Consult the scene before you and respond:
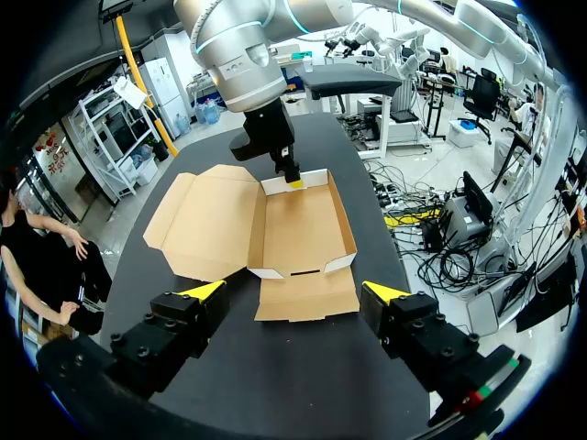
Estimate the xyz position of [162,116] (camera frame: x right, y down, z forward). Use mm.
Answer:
(-2675, -1986, 2864)

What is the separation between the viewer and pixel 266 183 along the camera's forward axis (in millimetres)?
390

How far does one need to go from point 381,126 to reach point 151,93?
13.379 feet

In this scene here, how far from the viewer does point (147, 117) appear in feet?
7.89

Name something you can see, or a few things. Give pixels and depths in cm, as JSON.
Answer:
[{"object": "box", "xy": [299, 230], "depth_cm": 33.8}]

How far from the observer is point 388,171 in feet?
4.92

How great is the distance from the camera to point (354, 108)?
2120 millimetres

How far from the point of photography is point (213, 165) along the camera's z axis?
55.4cm

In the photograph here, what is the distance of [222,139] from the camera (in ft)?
2.21

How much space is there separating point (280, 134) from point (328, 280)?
0.741ft

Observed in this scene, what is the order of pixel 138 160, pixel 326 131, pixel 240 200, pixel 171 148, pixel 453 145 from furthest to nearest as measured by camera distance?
1. pixel 138 160
2. pixel 453 145
3. pixel 171 148
4. pixel 326 131
5. pixel 240 200

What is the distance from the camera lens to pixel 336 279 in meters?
0.27

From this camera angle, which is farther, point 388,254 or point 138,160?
point 138,160

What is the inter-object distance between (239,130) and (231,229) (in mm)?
555

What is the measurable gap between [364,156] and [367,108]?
0.67 metres

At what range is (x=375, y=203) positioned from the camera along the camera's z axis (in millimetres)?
349

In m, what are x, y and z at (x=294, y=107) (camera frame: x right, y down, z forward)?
(-0.003, -1.285, 2.066)
